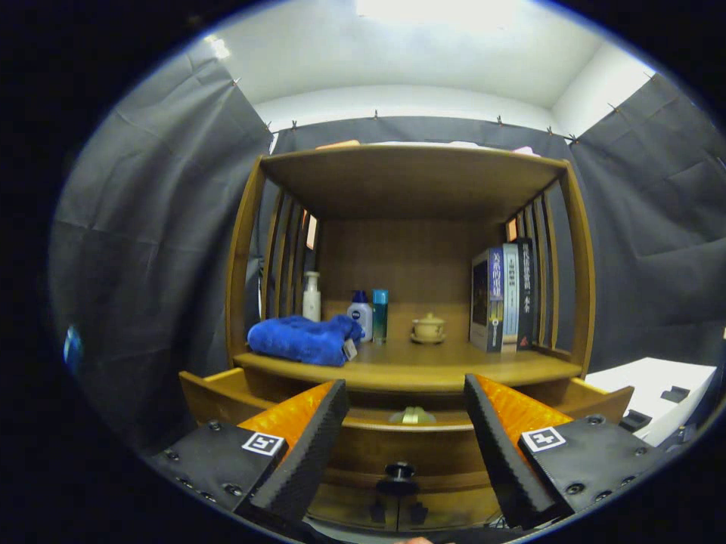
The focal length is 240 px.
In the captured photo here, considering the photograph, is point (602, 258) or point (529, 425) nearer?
point (529, 425)

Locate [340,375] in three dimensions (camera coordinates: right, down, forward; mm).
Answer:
(-33, 150, 283)

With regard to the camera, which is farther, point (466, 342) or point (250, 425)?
point (466, 342)

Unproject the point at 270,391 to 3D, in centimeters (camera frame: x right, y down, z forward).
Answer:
(-16.4, 22.2, 33.6)

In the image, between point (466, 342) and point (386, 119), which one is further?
point (386, 119)

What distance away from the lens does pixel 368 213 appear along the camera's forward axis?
0.557m

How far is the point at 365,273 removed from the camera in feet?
1.924

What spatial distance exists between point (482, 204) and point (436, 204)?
0.319 ft

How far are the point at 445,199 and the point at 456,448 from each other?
46.3 centimetres

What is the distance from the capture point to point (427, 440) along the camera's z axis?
15.3cm

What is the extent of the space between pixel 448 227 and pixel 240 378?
56.5 centimetres

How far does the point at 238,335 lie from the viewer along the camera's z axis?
1.124ft

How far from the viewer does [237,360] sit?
313 millimetres

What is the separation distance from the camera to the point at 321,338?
0.342 metres

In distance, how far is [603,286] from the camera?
64.2 cm

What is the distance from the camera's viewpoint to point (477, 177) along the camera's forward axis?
0.345 meters

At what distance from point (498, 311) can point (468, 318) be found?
0.164 metres

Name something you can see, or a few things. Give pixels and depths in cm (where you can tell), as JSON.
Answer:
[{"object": "drawer", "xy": [401, 445], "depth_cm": 15.7}, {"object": "blue cap", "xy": [359, 296]}, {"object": "saucer", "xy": [429, 341], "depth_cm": 45.5}]
